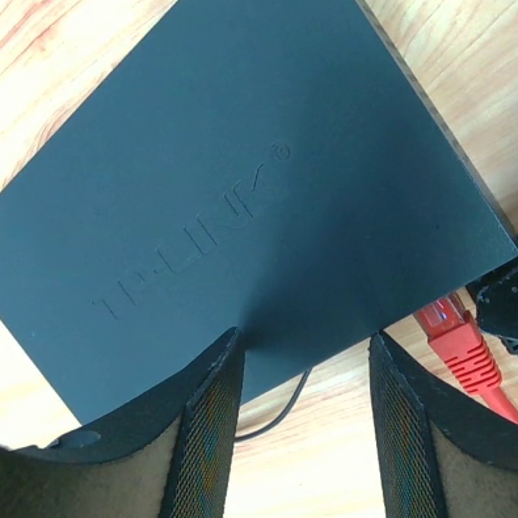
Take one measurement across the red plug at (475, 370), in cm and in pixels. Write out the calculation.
Physical size ≈ 1.2 cm
Edge pixels: (458, 379), (495, 360)
Size in pixels = √((495 − 458)² + (379 − 360)²) = 42 px
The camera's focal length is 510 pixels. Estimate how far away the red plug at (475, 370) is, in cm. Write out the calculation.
Depth = focal length × physical size / size in pixels = 510 × 1.2 / 42 = 14.6 cm
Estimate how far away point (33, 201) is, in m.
0.159
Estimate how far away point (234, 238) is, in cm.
14.2
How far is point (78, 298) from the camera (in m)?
0.166
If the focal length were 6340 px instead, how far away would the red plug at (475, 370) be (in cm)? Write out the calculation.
Depth = focal length × physical size / size in pixels = 6340 × 1.2 / 42 = 181.1 cm
